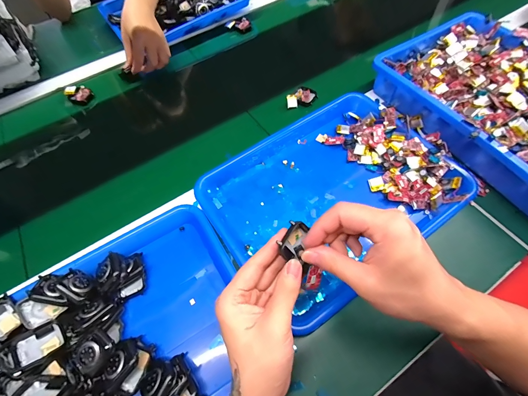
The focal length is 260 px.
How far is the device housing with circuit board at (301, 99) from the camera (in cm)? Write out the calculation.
Edge pixels: (286, 99), (317, 94)
Real span ≈ 5.9 cm
Apparent span = √((317 − 286)² + (99 − 94)²) = 31 px
Depth = focal length × real span / apparent span = 260 × 5.9 / 31 = 49.5 cm
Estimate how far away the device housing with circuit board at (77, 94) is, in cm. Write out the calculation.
Edge pixels: (64, 95), (94, 95)
Real span ≈ 6.1 cm
Apparent span = 94 − 64 = 30 px
Depth = focal length × real span / apparent span = 260 × 6.1 / 30 = 52.9 cm
